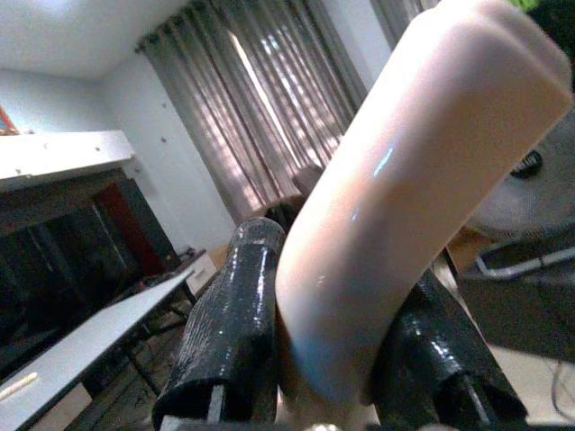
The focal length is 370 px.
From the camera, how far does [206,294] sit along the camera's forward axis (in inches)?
2.56

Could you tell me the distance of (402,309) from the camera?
0.062 meters

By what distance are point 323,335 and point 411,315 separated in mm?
15

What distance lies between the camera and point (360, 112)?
0.063 meters

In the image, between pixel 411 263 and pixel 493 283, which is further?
pixel 493 283

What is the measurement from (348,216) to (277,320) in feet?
0.074

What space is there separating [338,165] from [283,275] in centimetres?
2.2

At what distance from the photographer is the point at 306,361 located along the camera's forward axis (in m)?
0.063

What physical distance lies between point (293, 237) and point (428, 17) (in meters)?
0.046

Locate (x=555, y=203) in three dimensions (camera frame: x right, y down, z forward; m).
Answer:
(0.672, -0.030, 0.899)

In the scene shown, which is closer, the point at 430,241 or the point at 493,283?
the point at 430,241

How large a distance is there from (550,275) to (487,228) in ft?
0.580

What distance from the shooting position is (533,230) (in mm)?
935

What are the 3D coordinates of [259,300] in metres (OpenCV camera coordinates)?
(-0.005, 0.014, 0.061)

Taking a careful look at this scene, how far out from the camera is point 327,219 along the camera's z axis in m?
0.059

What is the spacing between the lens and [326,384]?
6.4 cm

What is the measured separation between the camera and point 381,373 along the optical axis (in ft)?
0.210

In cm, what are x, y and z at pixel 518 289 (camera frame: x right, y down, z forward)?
(60.7, 19.3, 94.5)

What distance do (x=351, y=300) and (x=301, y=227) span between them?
15 mm

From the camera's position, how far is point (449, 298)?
0.215 ft
